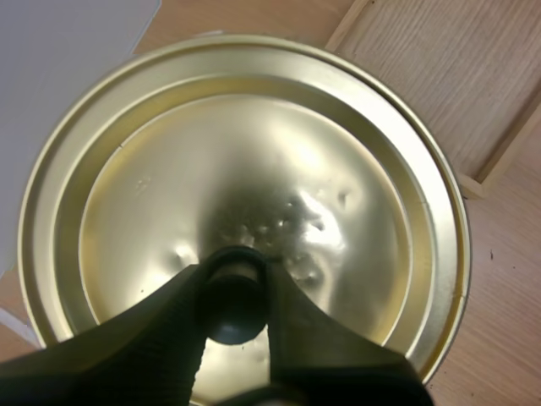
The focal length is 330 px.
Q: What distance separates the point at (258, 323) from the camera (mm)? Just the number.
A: 109
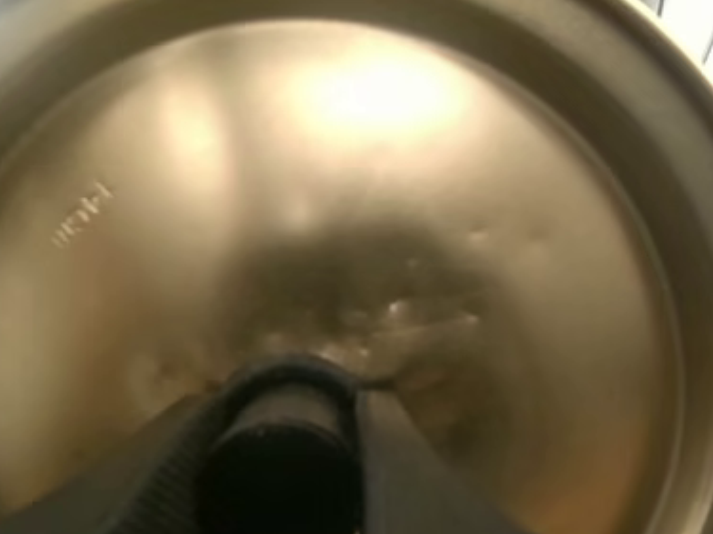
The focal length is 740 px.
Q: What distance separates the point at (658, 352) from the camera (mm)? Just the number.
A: 131
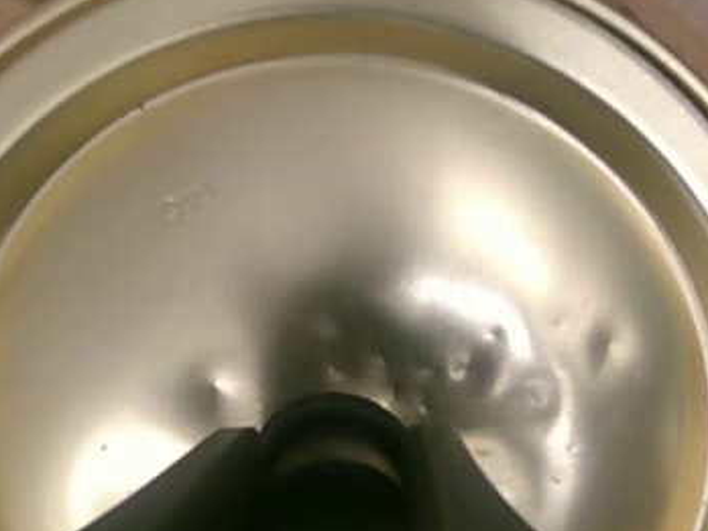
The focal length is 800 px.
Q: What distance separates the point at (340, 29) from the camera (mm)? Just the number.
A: 131
